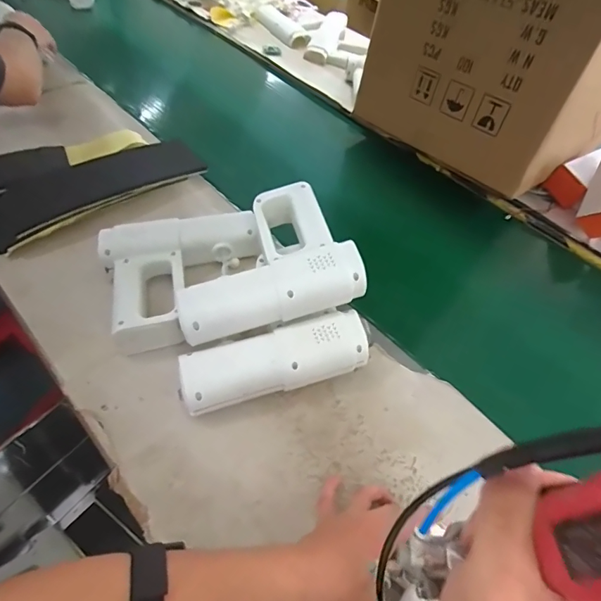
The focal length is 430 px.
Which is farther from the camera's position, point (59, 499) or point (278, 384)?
point (59, 499)

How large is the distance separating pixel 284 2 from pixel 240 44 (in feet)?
0.976

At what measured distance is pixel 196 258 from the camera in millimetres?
590

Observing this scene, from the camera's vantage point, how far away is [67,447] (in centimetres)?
88.3

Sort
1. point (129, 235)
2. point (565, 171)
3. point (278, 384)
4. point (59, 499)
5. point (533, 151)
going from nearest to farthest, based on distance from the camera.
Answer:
point (278, 384)
point (129, 235)
point (533, 151)
point (565, 171)
point (59, 499)

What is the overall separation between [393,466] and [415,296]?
53.2cm

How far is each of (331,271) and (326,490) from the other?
22.6 cm

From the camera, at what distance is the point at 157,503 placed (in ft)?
1.355

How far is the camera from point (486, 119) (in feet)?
2.291

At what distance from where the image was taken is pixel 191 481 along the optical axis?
42.8 centimetres

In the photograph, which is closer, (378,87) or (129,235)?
(129,235)

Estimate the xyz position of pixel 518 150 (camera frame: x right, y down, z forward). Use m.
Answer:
(0.349, -0.241, 0.686)

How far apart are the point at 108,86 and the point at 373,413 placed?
2517mm

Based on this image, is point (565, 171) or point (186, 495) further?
point (565, 171)

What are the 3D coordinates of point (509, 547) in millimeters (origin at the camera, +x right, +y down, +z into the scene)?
(81, 96, 166)

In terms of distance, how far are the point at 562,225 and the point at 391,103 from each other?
38.9 centimetres

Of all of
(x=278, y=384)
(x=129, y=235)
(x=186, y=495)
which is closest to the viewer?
(x=186, y=495)

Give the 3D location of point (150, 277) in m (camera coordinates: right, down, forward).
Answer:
(-0.197, -0.030, 0.562)

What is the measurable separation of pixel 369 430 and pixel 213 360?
0.627 feet

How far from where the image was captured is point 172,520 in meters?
0.400

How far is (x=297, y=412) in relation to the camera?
489mm

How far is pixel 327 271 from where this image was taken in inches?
18.60

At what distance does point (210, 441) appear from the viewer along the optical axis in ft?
1.491
